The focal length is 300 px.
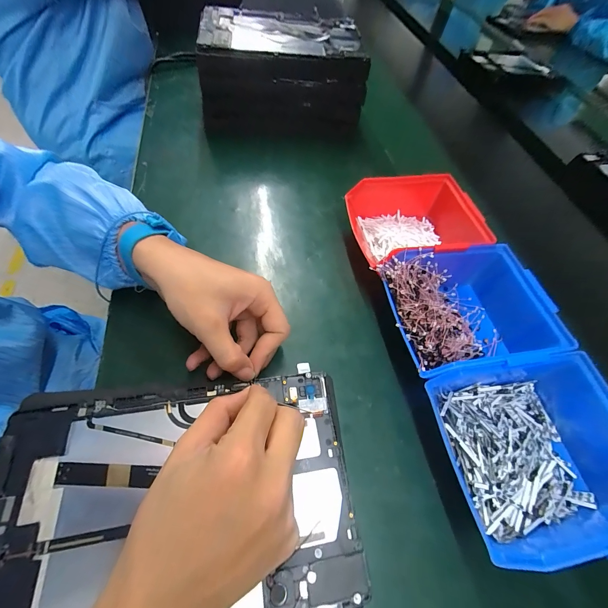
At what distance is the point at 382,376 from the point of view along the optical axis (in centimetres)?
28.5

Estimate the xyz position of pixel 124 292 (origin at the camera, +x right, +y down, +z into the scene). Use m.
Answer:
(-0.177, -0.011, 0.291)

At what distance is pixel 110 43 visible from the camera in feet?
1.998

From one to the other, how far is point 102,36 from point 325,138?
0.522 m

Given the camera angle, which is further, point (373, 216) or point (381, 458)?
point (373, 216)

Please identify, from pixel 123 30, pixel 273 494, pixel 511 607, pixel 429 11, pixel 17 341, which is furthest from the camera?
pixel 429 11

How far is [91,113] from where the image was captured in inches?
25.37

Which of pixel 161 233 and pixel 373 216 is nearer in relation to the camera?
pixel 161 233

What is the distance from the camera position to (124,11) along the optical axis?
591 mm

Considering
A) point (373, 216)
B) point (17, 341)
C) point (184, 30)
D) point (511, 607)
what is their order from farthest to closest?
point (184, 30)
point (373, 216)
point (17, 341)
point (511, 607)

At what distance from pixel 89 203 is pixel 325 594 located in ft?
1.083

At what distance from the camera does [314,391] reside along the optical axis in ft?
0.815

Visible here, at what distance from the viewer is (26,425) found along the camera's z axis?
0.216 m

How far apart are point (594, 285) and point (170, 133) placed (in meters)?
0.710

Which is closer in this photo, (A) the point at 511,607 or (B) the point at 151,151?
(A) the point at 511,607

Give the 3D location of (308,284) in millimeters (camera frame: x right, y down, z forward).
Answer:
(5, -22, 336)

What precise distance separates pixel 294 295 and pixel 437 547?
0.808ft

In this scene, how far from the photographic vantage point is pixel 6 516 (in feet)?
0.615

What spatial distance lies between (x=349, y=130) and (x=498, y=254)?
1.046 ft

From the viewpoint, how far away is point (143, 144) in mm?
445

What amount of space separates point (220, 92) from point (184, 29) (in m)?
0.562

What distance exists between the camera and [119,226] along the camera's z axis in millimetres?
246

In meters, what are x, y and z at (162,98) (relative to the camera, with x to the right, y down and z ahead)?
(-0.256, -0.372, 0.532)
